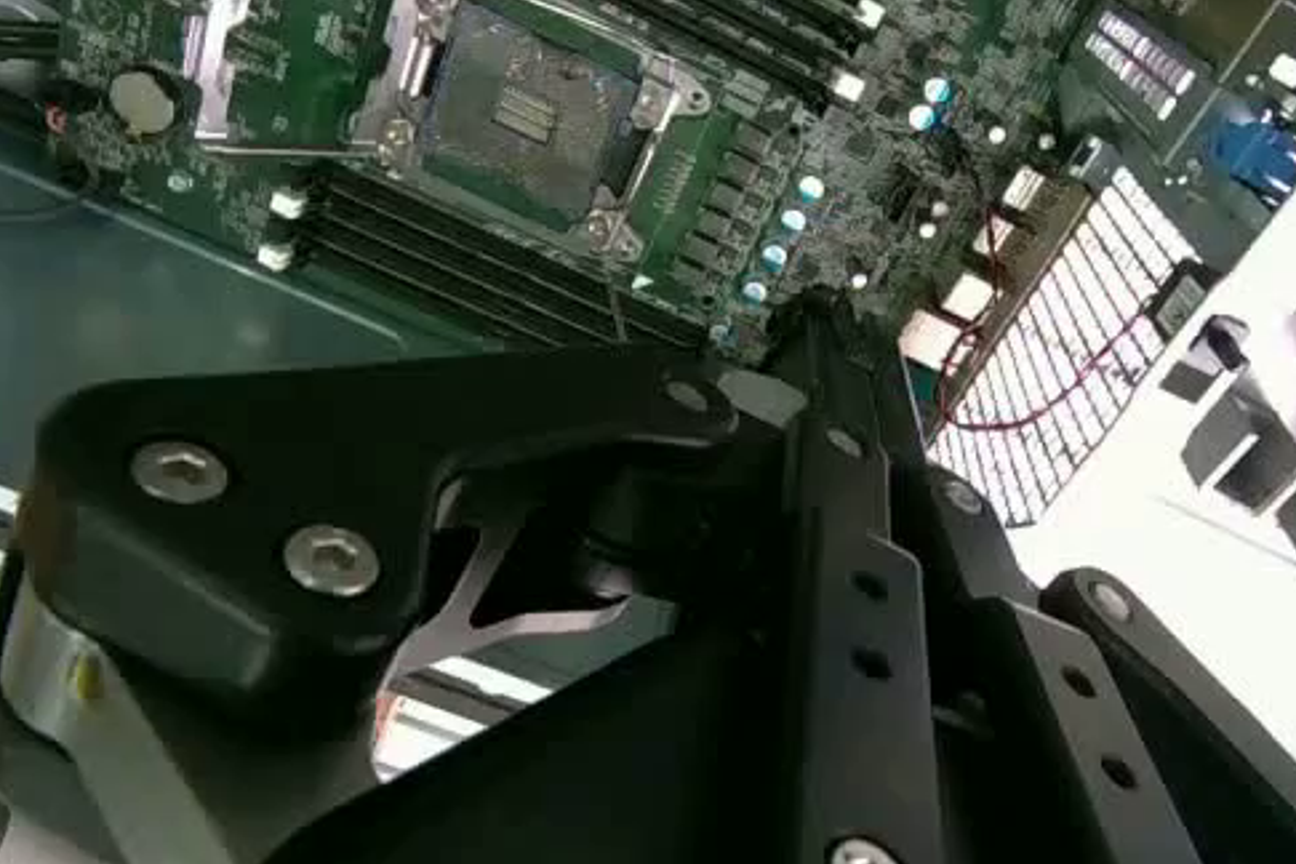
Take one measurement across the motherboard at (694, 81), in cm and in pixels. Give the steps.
True size: about 31.7 cm
Endpoints: (65, 81), (1054, 81)
Apparent size = 1054 - 65 = 989 px
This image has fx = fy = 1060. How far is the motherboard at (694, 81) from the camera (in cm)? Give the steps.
Distance from the camera = focal length * true size / apparent size = 1060 * 31.7 / 989 = 34.0 cm
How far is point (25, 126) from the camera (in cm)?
36.1
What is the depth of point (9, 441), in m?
0.27
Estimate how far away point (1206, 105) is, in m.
0.23
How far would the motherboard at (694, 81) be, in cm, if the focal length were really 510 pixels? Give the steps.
Distance from the camera = focal length * true size / apparent size = 510 * 31.7 / 989 = 16.3 cm
